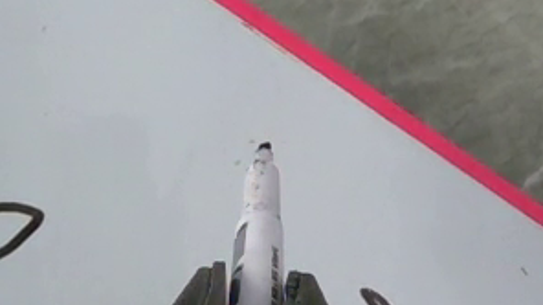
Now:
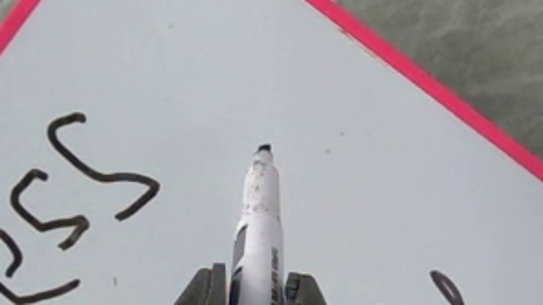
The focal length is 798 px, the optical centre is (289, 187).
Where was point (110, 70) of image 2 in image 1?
out of view
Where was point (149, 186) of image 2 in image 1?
[31, 216]
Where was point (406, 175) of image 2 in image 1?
[327, 184]
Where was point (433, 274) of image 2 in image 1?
[364, 292]
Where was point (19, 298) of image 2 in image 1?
out of view
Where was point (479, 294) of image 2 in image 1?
out of view
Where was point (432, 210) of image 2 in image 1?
[358, 221]
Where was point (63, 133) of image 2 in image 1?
out of view
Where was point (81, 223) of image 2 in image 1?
out of view
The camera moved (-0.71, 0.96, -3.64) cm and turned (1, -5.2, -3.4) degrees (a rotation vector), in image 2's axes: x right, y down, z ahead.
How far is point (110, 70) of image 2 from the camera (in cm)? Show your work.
Same point in image 1: out of view, so can't triangulate
Estimated depth ≈ 28.9 cm
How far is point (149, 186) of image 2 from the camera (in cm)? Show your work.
Same point in image 1: (31, 216)
Lens distortion: small
Corrected for the turn = (31, 216) rotated by (-1, 5.2, 3.4) degrees = (107, 216)
Disparity in x = 107 - 149 = -42 px
Pixels from centre = 107 - 289 = -182 px
Depth = (focal length * move right - pixels from centre * move ahead) / disparity = (798 * (-0.71) - (-182) * (-3.64)) / (-42) = (-566.58 - 662.48) / (-42) = -1229.06 / (-42) = 29.3 cm
